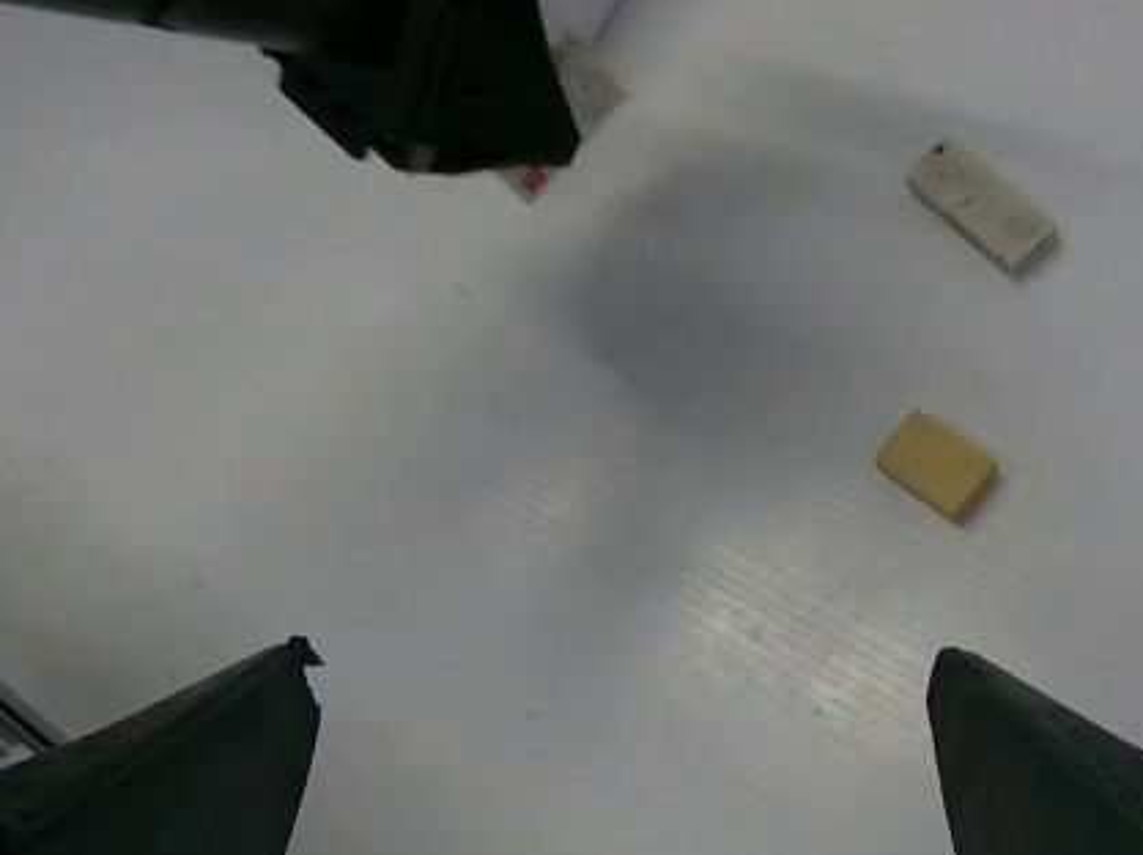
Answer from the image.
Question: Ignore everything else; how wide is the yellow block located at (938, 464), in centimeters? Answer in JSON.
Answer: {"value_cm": 2.3}

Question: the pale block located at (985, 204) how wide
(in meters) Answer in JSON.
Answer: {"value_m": 0.025}

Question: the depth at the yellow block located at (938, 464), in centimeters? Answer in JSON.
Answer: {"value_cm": 33.7}

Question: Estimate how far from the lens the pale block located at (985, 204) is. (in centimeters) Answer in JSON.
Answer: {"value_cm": 35.8}

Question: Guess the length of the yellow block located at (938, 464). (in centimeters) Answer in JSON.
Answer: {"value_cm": 3.5}

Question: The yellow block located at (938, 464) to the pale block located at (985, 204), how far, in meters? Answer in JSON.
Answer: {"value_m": 0.094}

